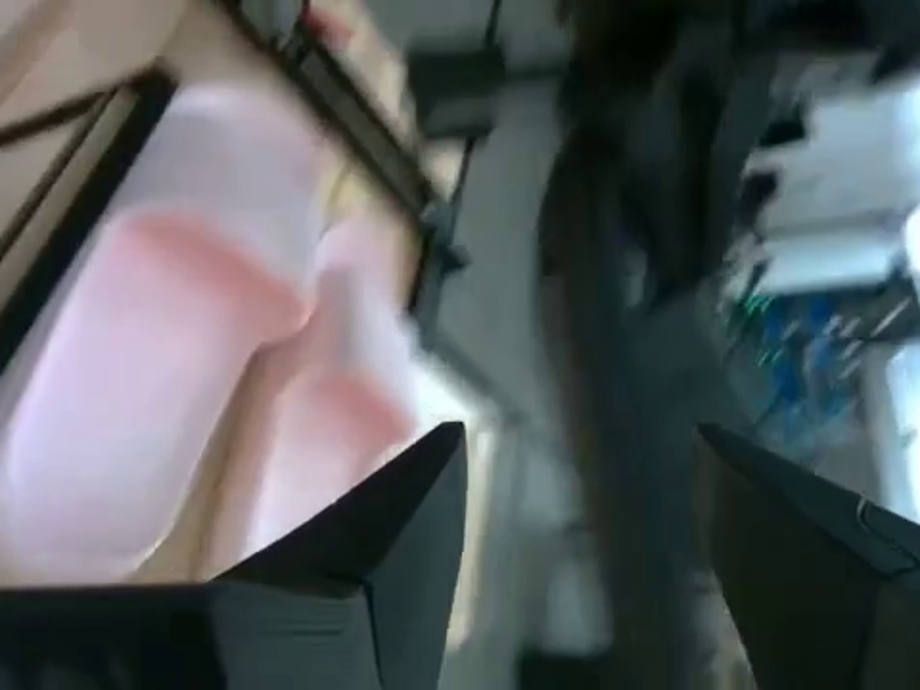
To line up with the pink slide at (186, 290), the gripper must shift left.
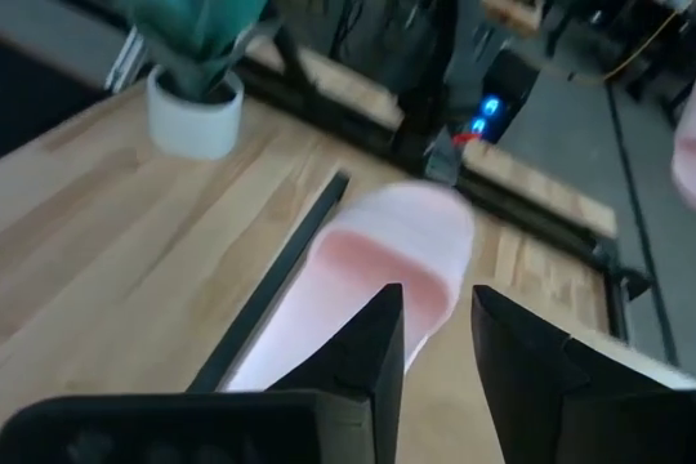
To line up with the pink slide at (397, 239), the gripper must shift left.
